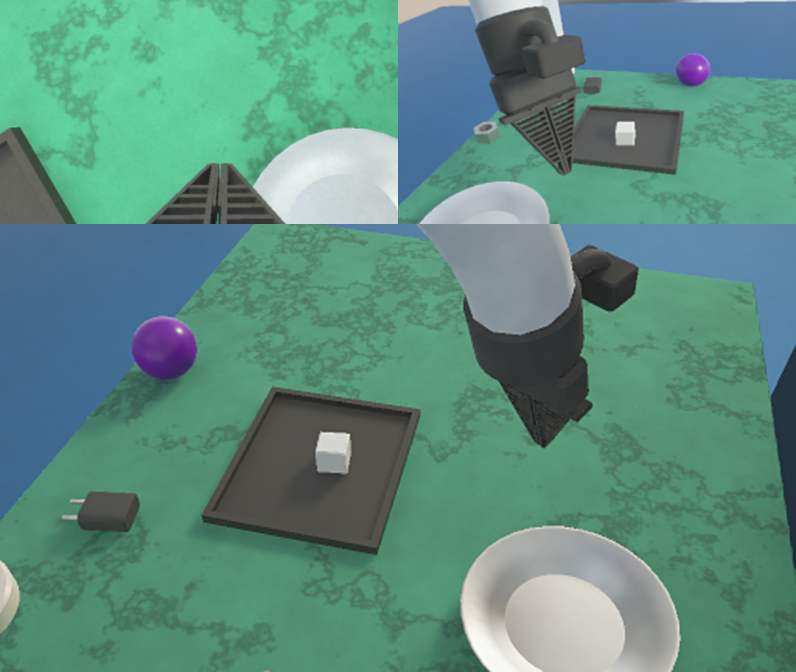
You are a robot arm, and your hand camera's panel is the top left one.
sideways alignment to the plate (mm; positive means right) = +113
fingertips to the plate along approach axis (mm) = 72
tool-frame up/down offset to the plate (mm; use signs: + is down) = +73
